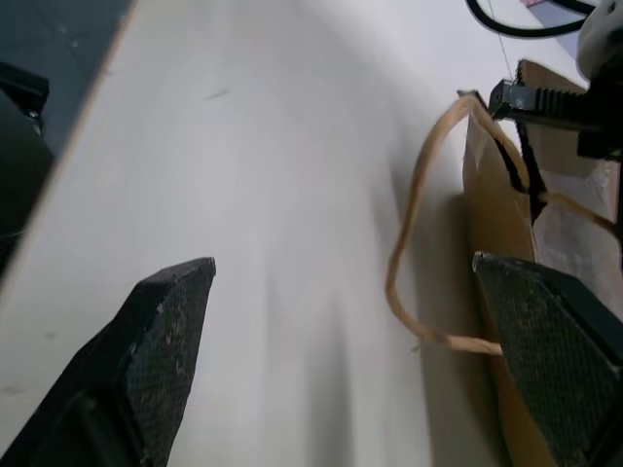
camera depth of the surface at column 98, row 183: 0.132 m
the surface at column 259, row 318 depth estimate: 0.147 m
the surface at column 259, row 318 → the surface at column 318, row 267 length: 0.039 m
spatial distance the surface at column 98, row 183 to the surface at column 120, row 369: 0.095 m
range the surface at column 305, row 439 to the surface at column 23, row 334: 0.098 m
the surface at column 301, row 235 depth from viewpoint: 0.174 m
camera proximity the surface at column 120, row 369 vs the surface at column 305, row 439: the surface at column 120, row 369
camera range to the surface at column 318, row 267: 0.173 m
